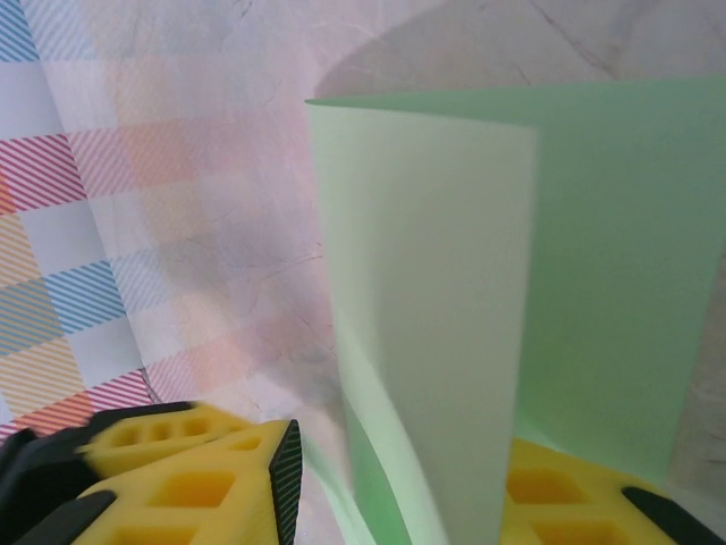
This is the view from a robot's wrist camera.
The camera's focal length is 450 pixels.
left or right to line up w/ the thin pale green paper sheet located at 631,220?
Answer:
right
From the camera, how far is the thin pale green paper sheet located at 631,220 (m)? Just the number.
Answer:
0.070
